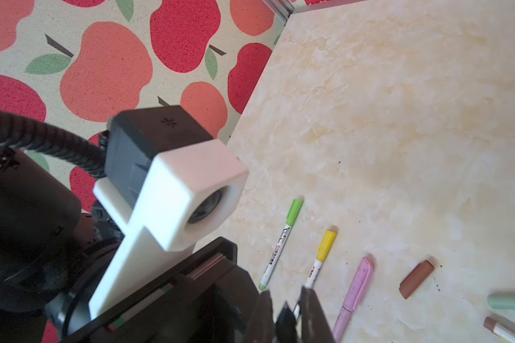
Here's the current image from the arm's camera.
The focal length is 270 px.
The brown cap seen at column 416, row 280 is located 23.4 cm from the end effector's fingertips.
